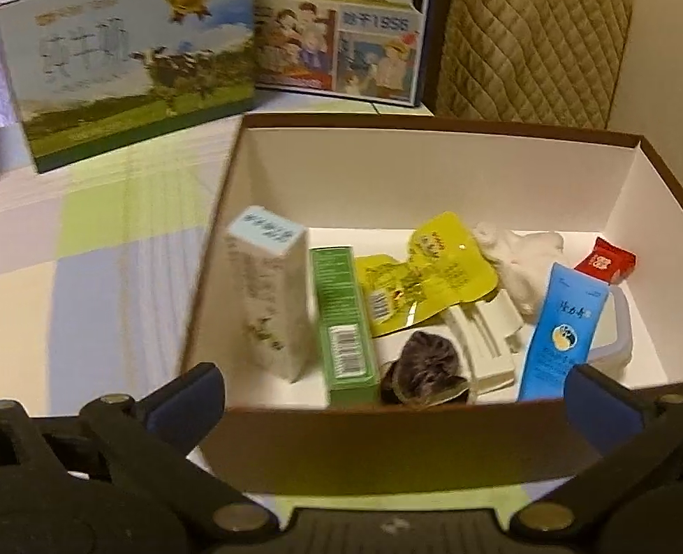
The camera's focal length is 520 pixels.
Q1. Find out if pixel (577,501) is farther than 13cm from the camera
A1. No

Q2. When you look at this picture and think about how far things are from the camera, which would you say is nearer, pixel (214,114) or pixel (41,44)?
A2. Pixel (41,44)

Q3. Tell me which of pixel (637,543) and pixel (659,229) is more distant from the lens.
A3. Pixel (659,229)

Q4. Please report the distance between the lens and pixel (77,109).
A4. 48.8cm

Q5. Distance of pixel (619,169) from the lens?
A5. 41.4cm

